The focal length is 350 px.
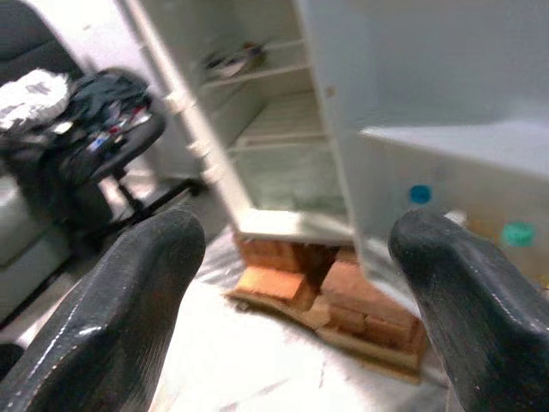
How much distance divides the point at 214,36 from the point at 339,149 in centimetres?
54.0

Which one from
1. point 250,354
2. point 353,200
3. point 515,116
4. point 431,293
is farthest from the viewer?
point 250,354

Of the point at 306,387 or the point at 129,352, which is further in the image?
the point at 306,387

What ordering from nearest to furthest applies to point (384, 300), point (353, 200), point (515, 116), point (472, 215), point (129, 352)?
1. point (129, 352)
2. point (515, 116)
3. point (472, 215)
4. point (353, 200)
5. point (384, 300)

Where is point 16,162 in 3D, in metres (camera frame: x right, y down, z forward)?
(-0.784, -0.123, 1.044)

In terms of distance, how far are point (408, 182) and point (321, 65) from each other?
0.217 m

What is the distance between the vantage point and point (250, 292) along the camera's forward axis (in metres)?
1.028

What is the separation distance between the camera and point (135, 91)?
4.264 ft

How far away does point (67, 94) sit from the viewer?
1209 mm

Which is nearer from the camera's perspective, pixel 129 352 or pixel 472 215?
pixel 129 352

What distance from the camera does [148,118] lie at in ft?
4.261

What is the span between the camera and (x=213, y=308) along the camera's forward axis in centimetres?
110.7

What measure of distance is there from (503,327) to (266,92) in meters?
1.015

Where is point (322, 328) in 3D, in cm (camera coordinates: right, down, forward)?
(12.2, 32.2, 89.0)

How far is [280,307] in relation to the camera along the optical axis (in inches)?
38.34

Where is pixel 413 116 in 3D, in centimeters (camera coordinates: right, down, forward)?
(17.6, -11.1, 43.9)

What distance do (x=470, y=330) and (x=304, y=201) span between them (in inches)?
34.03

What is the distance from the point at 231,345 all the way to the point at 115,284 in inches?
39.51

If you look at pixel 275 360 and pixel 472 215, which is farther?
pixel 275 360

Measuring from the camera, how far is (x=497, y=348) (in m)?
0.060

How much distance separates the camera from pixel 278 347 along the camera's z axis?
934mm

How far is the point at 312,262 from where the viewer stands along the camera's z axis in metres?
1.018

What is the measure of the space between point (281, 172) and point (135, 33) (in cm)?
44.5
